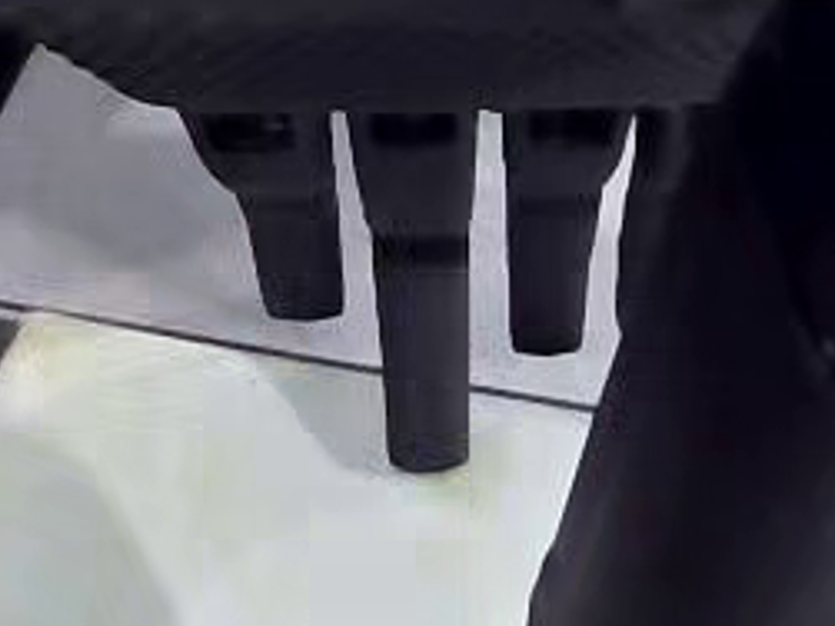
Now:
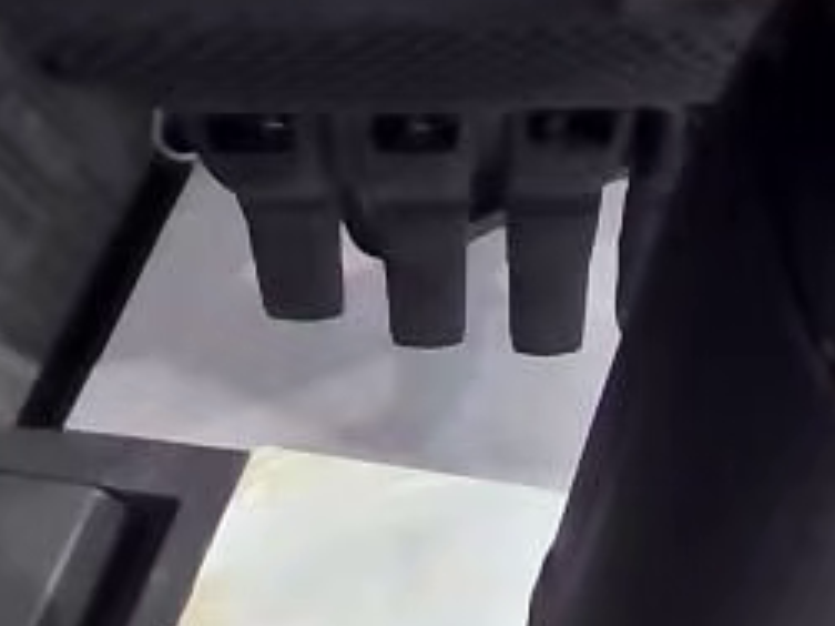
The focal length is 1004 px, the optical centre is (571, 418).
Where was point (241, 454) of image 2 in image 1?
[10, 321]
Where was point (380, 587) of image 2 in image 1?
[174, 499]
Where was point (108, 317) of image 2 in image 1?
out of view
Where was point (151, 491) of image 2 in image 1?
out of view
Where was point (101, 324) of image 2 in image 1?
out of view
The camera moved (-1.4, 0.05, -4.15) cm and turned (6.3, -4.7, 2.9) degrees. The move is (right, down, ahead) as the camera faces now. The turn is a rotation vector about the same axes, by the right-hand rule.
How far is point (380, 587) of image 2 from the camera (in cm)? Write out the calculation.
Match in image 1: (174, 499)
Lens distortion: small
Corrected for the turn = (174, 499) rotated by (-6.3, 4.7, -2.9) degrees = (268, 625)
Disparity in x = 268 - 380 = -112 px
Pixels from centre = 268 - 571 = -303 px
Depth = (focal length * move right - pixels from centre * move ahead) / disparity = (1004 * (-1.4) - (-303) * (-4.15)) / (-112) = (-1405.6 - 1257.45) / (-112) = -2663.05 / (-112) = 23.8 cm
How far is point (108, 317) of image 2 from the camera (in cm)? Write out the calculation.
Match in image 1: out of view, so can't triangulate
Depth by eye: about 93.0 cm
